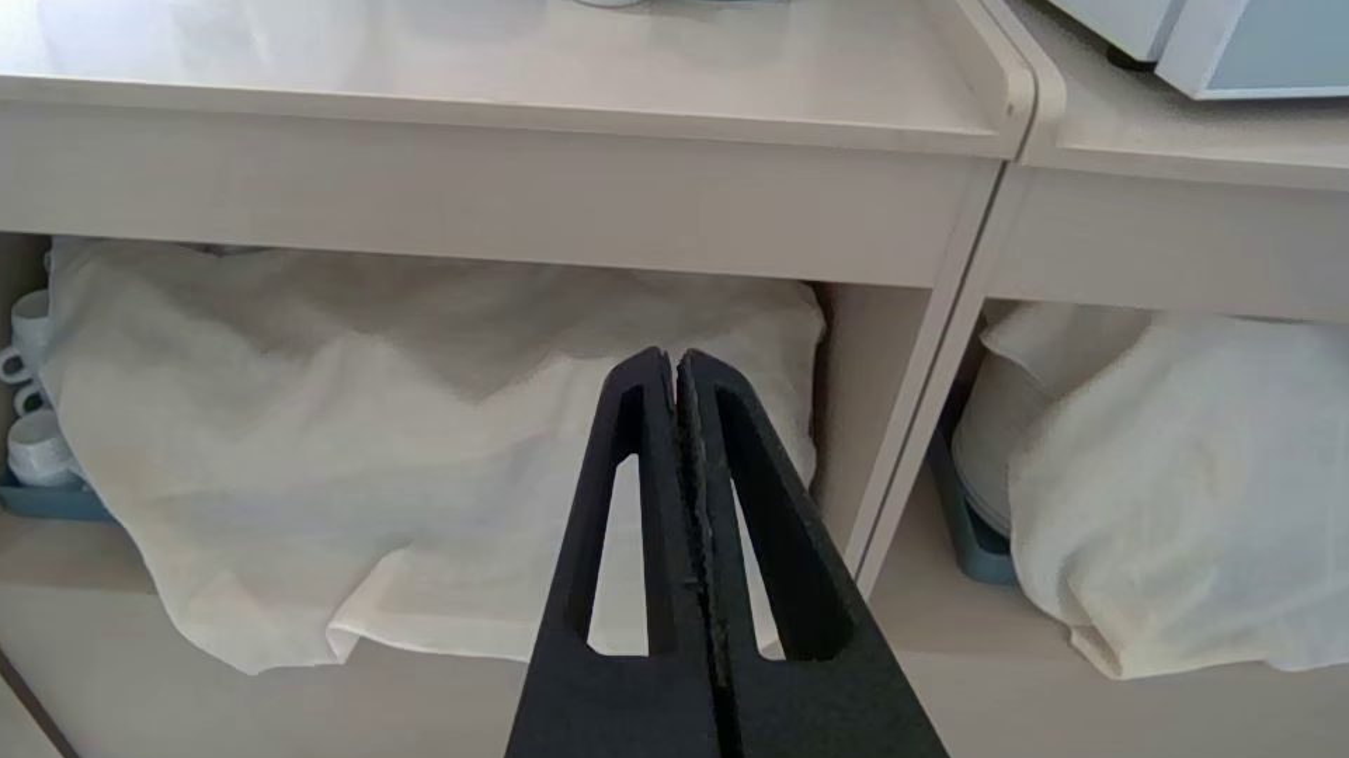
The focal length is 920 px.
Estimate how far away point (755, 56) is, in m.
0.56
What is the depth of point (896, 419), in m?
0.64
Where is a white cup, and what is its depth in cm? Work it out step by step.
Position in the image: (42, 463)
Endpoints: (22, 417), (54, 486)
Size in the image = √((54 − 22)² + (486 − 417)²) = 76 px
Physical size ≈ 7.3 cm
Distance from the camera = focal length × physical size / size in the image = 920 × 7.3 / 76 = 88.4 cm
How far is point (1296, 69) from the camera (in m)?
0.50
